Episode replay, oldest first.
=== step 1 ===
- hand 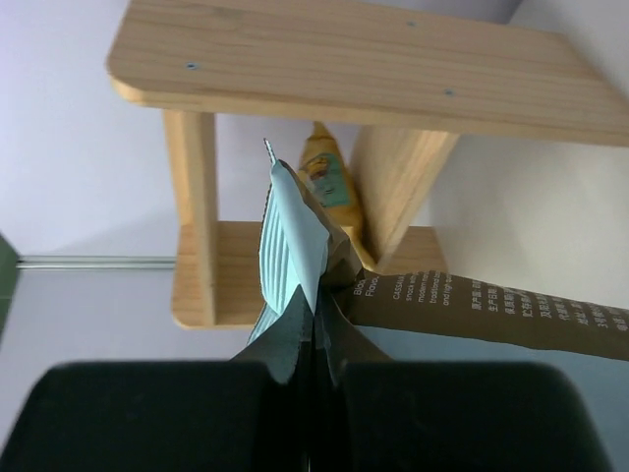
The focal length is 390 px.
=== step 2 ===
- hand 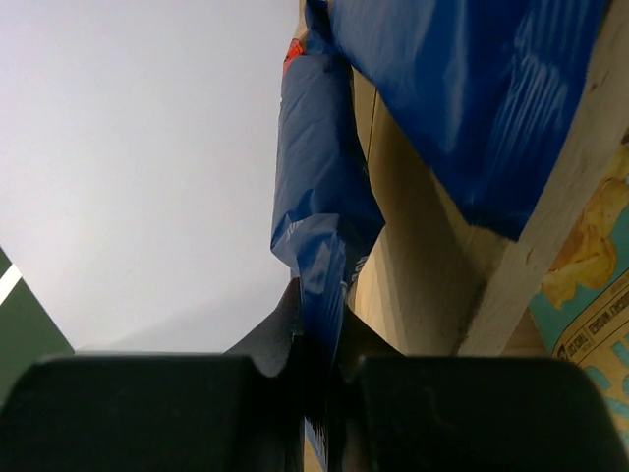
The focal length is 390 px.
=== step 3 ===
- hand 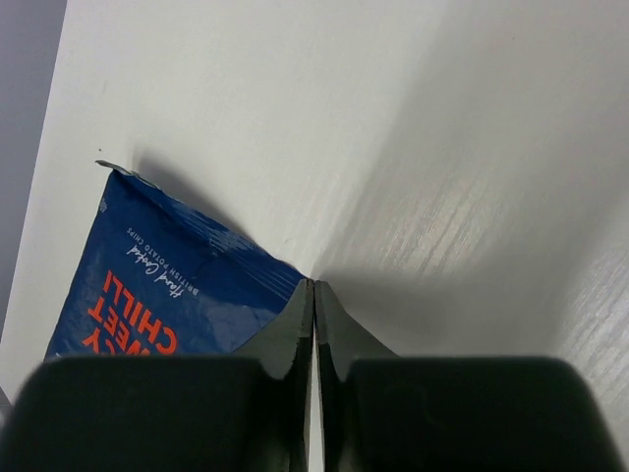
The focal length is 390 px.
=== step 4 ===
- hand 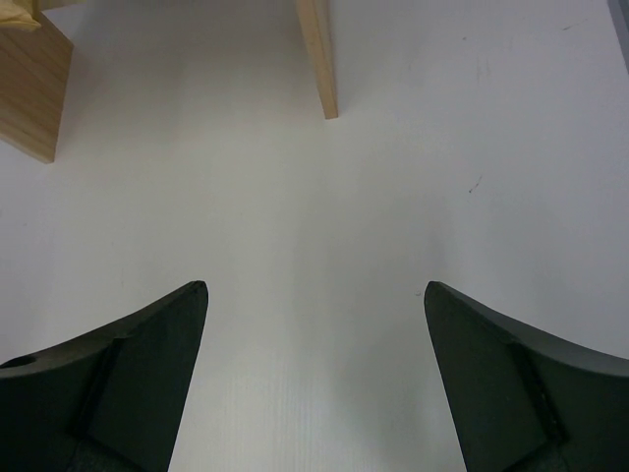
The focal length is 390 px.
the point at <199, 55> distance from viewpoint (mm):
521
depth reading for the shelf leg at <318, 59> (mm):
364
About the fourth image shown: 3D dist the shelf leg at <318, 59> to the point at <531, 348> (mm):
347
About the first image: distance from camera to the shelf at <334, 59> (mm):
328
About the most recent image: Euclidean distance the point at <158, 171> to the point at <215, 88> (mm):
132
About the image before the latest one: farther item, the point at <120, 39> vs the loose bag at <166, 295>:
point at <120, 39>
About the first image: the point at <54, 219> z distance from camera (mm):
892
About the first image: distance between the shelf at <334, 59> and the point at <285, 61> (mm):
44
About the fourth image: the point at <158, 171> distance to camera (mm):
477
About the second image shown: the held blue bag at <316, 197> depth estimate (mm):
111
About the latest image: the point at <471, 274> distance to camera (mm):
380
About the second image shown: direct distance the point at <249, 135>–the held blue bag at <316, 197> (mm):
362
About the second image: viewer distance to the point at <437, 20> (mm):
72
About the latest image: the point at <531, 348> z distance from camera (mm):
81
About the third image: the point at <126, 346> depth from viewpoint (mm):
180
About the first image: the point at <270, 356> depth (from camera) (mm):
78
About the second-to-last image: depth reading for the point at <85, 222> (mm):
236
